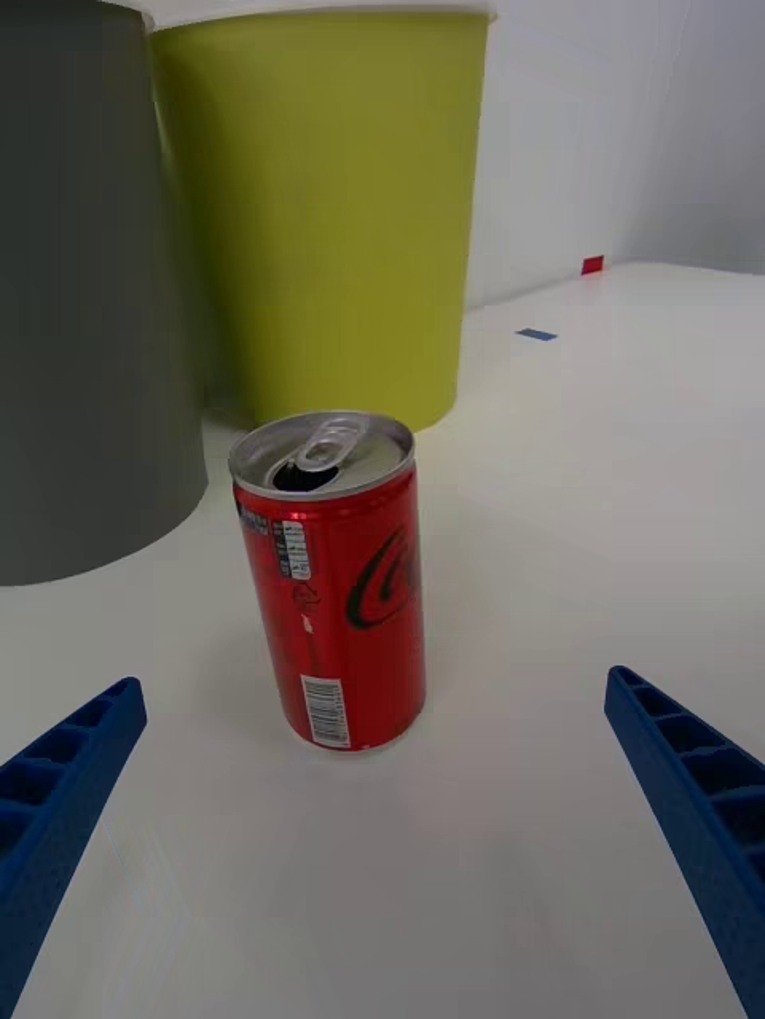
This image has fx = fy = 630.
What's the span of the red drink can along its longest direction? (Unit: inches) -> 4.3
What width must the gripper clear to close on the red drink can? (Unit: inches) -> 1.9
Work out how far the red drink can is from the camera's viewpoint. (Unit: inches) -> 6.7
